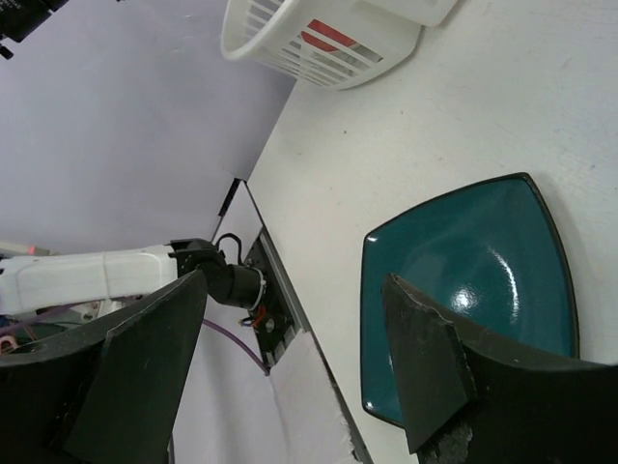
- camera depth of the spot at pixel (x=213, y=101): 73 centimeters
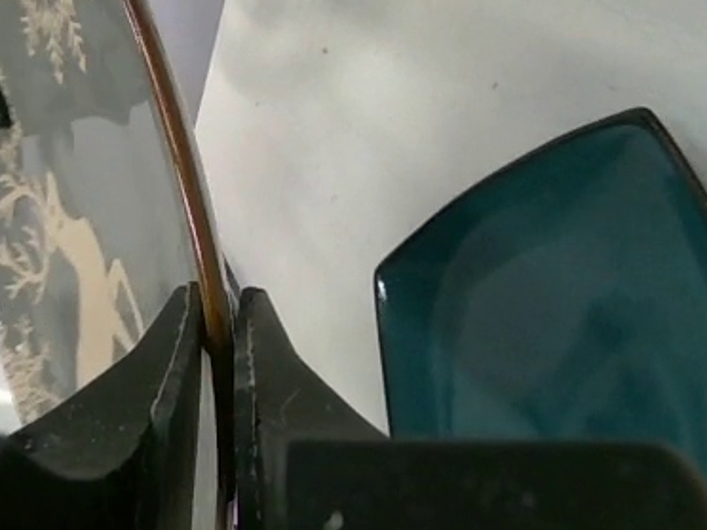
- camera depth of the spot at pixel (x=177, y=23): 73 centimeters
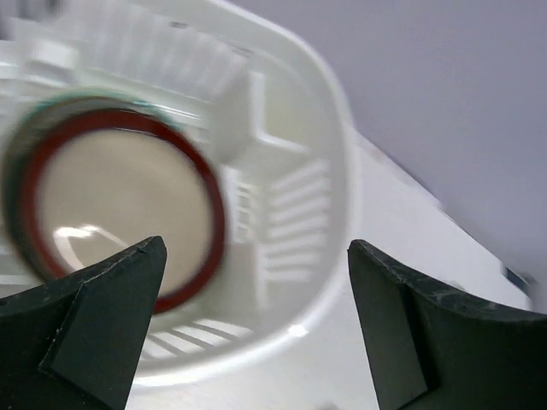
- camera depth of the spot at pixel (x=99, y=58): 36 centimeters
